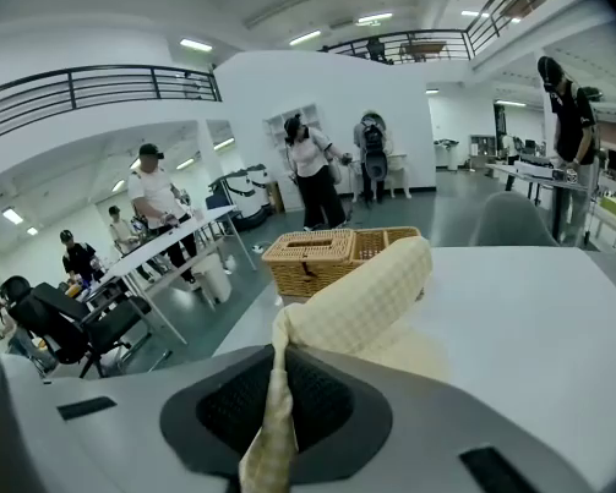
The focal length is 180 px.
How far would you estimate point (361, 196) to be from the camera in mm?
3450

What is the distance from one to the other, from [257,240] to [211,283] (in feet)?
4.541

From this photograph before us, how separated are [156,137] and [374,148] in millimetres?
4207

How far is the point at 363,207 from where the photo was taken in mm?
3049

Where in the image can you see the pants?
(363, 302)

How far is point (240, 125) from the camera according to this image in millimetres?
3516

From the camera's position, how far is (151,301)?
1.008 metres

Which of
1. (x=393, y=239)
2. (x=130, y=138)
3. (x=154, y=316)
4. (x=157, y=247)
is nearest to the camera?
(x=393, y=239)

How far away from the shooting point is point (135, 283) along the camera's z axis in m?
0.911

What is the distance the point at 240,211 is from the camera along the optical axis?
10.087 ft

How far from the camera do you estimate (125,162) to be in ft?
9.457

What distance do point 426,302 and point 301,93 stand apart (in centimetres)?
390.5

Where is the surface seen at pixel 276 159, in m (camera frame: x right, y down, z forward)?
(-0.630, -1.817, 3.620)

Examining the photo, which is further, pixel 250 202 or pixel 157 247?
pixel 250 202

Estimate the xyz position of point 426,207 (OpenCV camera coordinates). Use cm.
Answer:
(180.4, -59.8, 258.9)

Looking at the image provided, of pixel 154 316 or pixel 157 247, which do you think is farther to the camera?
pixel 154 316

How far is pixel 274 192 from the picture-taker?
3.557 m

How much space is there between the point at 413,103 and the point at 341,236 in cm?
371.7
